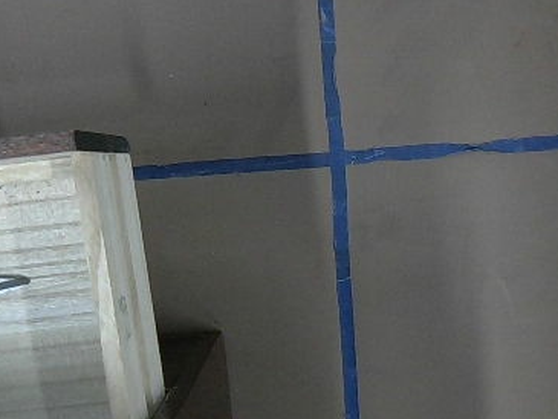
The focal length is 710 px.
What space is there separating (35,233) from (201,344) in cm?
14.7

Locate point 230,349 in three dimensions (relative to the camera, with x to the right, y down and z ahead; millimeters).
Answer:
(-35, 100, 506)

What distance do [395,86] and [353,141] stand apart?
0.149ft

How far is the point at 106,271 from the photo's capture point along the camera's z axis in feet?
1.092

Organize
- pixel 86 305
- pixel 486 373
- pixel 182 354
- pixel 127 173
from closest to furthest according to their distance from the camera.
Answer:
1. pixel 127 173
2. pixel 86 305
3. pixel 182 354
4. pixel 486 373

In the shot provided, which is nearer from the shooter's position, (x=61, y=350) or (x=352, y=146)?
(x=61, y=350)

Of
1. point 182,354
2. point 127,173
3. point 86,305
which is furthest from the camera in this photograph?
point 182,354

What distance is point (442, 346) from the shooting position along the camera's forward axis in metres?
0.495

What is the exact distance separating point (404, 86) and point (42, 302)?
26.5cm

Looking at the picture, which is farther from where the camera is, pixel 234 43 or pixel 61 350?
pixel 234 43

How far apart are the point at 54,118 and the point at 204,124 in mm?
102

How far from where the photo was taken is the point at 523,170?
1.567ft

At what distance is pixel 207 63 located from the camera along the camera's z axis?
0.484 metres

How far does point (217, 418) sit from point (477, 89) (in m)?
0.276

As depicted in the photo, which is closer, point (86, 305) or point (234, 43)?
point (86, 305)

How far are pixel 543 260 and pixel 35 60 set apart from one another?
1.217 feet

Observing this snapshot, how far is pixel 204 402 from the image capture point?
424 mm

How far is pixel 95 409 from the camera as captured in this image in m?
0.384

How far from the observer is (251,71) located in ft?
1.584

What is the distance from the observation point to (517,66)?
0.471 meters

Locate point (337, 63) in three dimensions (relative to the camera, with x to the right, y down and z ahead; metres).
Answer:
(0.039, -0.097, 0.478)

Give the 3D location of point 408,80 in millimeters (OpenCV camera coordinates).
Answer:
(87, -86, 476)

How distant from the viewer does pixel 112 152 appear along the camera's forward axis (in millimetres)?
340
